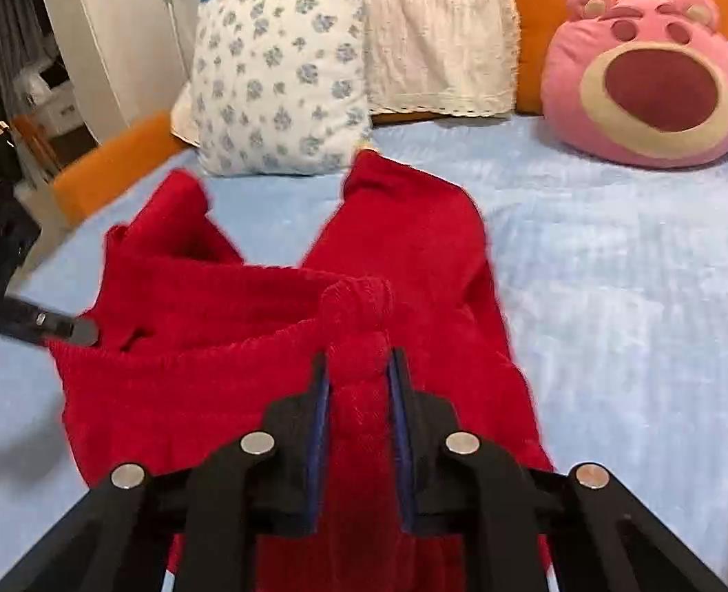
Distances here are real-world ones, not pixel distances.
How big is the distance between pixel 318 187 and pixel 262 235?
13.1 cm

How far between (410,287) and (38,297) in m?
0.685

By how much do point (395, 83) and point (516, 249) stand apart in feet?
1.533

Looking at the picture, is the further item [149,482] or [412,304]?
[412,304]

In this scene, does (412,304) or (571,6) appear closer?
(412,304)

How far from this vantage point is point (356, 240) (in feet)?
1.426

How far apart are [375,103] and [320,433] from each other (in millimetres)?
779

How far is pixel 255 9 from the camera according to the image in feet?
1.964

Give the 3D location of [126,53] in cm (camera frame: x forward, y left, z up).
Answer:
(97.8, 72.9, 71.6)

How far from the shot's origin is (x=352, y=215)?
1.527ft

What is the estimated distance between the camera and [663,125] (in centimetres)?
42.1

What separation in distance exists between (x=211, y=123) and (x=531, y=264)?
0.621 m

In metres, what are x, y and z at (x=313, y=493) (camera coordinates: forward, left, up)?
(0.072, 0.009, -0.037)

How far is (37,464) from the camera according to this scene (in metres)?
0.328

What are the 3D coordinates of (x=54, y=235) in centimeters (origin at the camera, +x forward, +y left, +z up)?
(196.9, 181.2, 30.4)

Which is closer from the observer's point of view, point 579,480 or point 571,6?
point 579,480

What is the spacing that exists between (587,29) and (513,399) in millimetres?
523

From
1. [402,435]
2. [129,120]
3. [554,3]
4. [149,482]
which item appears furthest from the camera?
[129,120]

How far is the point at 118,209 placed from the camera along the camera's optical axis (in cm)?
78.8

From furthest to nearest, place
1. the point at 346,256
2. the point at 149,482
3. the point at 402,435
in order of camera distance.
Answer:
the point at 346,256 > the point at 402,435 > the point at 149,482

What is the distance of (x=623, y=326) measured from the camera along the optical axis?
0.985 feet

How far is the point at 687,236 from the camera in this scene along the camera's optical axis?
362 mm

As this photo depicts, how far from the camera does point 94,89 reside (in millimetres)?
1017
